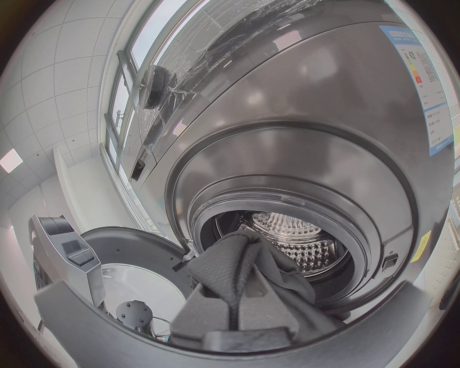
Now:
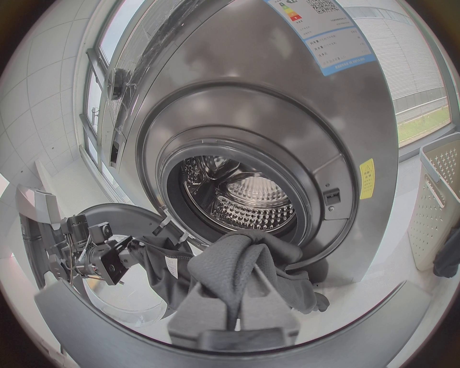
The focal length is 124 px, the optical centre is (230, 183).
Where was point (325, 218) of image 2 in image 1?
[374, 277]
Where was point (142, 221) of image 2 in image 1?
[162, 254]
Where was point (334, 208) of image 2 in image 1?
[387, 270]
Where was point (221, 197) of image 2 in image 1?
[243, 225]
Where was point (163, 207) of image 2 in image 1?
[187, 240]
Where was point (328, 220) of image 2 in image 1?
[376, 279]
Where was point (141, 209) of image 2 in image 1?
[162, 239]
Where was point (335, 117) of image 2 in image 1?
[422, 194]
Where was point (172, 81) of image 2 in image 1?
[252, 103]
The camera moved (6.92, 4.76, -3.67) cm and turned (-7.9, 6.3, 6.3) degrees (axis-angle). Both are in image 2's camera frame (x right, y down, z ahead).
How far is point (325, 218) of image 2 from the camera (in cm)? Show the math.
Match in image 1: (374, 277)
Lens distortion: too large to triangulate
Estimated depth: about 15.8 cm
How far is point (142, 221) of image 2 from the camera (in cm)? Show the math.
Match in image 1: (162, 254)
Lens distortion: too large to triangulate
Estimated depth: about 28.8 cm
